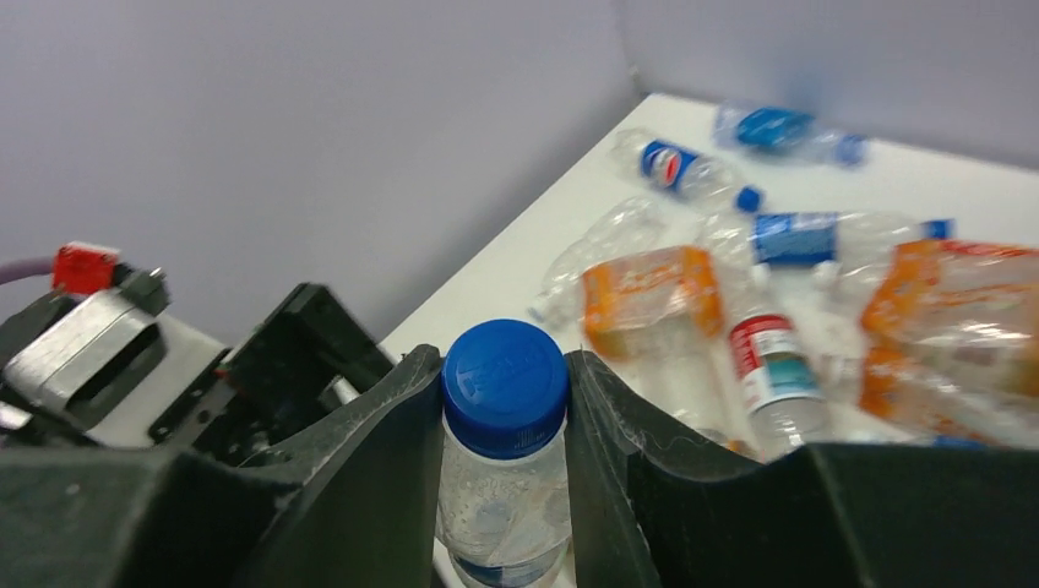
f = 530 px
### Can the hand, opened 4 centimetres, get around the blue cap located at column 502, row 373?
Yes

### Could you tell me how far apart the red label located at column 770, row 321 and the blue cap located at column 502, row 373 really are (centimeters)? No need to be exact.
43 centimetres

